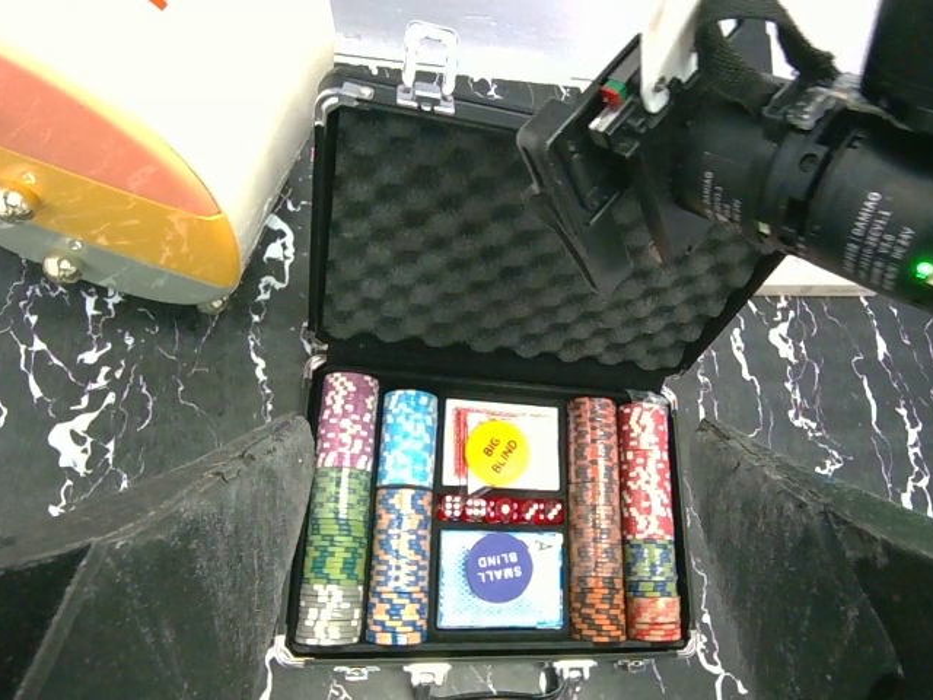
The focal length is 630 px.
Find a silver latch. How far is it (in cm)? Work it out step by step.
Position in the image: (432, 43)
Endpoints: (404, 63), (457, 71)
Size in pixels = √((457 - 404)² + (71 - 63)²) = 54 px
Real size ≈ 2.6 cm
Depth = focal length × real size / size in pixels = 630 × 2.6 / 54 = 30.3 cm
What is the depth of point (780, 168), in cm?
20.8
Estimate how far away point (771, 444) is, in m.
0.58
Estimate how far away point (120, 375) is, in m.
0.45
